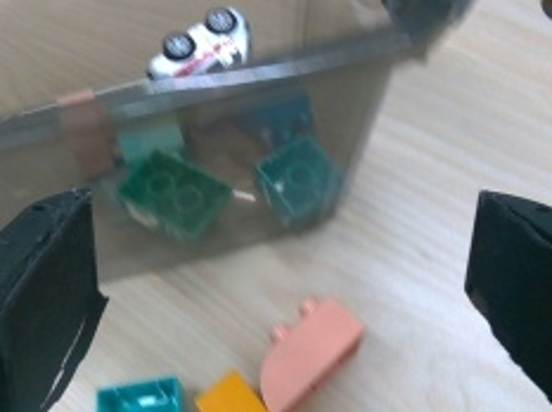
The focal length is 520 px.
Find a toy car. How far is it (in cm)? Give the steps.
Location: (209, 48)
Edges: (162, 52), (249, 31)
Size in the image = sqrt((249 - 162)^2 + (52 - 31)^2) = 89 px
Actual size: about 4.8 cm
Distance = focal length * actual size / size in the image = 520 * 4.8 / 89 = 28.0 cm
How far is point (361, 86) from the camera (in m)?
0.166
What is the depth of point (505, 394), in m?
0.206
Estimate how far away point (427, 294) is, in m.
0.231
